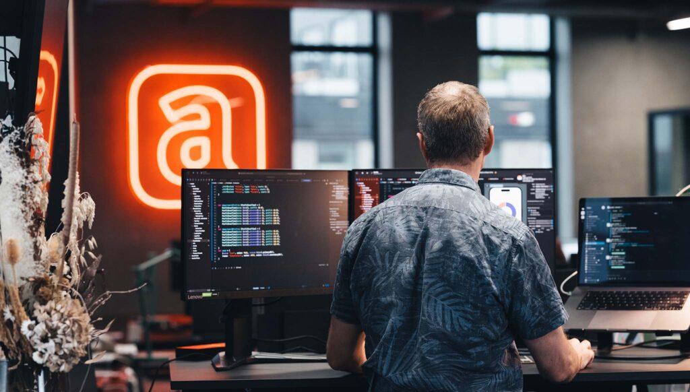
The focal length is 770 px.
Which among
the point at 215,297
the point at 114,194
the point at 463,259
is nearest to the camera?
the point at 463,259

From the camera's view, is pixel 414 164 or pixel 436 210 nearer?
pixel 436 210

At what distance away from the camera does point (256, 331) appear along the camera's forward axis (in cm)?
256

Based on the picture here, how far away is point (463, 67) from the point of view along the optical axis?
7492 millimetres

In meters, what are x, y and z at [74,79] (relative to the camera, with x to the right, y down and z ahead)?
(-1.84, -0.79, 5.22)

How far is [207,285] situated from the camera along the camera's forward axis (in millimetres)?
2322

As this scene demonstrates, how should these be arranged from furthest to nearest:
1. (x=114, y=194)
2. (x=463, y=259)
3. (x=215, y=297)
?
(x=114, y=194) → (x=215, y=297) → (x=463, y=259)

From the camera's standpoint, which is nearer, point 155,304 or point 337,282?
point 337,282

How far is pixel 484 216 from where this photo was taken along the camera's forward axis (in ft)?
5.54

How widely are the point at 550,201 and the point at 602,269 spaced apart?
0.29 meters

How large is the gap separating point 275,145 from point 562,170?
302 cm

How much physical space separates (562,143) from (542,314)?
6601 millimetres

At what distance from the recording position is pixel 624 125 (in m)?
7.97

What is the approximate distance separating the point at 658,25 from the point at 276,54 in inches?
159

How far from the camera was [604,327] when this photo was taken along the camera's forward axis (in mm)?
2471

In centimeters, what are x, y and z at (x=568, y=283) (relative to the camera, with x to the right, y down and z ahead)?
(81, 32, 279)

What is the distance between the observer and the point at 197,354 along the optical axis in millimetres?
2424

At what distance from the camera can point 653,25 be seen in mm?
8039

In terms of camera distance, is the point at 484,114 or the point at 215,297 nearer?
the point at 484,114

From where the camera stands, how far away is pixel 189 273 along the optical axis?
7.58 ft

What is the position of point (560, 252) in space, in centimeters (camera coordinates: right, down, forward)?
(96, 25, 340)

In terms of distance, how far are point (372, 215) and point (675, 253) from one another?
4.23ft

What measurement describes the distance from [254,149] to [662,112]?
4.30 meters
